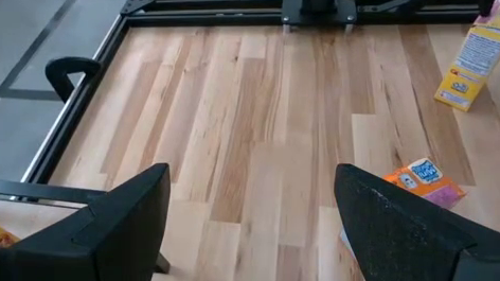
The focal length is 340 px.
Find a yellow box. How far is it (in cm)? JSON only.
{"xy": [493, 32], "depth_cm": 37.3}
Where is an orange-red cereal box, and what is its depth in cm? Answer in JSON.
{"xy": [420, 177], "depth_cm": 27.7}
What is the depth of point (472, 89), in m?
0.43
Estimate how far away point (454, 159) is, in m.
0.42
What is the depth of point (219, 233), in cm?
39.8
